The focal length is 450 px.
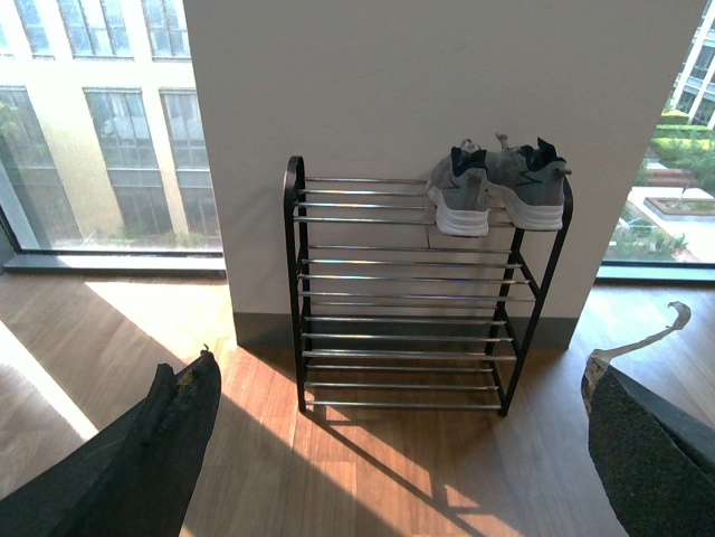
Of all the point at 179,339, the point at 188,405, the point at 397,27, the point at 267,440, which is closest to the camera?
the point at 188,405

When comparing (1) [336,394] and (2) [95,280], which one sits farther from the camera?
(2) [95,280]

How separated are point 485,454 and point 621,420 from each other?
0.907m

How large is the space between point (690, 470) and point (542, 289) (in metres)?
0.805

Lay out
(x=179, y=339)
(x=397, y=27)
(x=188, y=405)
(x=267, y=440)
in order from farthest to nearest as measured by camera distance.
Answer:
1. (x=179, y=339)
2. (x=267, y=440)
3. (x=397, y=27)
4. (x=188, y=405)

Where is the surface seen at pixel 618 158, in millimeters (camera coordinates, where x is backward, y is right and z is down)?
(-830, 491, -217)

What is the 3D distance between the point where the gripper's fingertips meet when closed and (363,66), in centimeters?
73.1

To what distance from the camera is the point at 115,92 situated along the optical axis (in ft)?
4.219

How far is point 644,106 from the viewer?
0.775 m

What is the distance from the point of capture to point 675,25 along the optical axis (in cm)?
70.0

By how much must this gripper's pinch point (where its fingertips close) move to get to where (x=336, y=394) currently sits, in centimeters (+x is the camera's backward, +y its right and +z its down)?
(-91.7, -5.6, 25.4)

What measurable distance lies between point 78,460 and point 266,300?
1013 mm

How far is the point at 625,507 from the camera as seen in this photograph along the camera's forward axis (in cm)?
8.3

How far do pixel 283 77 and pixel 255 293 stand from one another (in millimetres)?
499

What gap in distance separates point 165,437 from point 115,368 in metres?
1.205

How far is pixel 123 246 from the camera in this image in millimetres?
1572

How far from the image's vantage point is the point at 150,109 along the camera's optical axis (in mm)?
1305

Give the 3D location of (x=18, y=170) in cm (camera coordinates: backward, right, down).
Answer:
(-144.1, -110.6, -33.6)

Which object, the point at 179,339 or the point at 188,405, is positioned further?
the point at 179,339

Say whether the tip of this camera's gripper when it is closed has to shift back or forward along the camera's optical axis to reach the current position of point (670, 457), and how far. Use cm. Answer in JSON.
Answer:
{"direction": "back", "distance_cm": 2.8}

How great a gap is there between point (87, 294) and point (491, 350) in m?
1.244

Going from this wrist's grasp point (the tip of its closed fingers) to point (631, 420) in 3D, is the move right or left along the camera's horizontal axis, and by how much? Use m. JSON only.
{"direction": "right", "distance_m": 0.042}

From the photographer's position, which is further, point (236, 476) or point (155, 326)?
point (155, 326)

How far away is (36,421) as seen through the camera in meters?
0.983

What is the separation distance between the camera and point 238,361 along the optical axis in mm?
1110

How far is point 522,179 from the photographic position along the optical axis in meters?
0.670

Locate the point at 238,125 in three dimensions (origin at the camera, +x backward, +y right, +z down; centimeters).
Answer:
(-80.9, -21.6, -26.9)
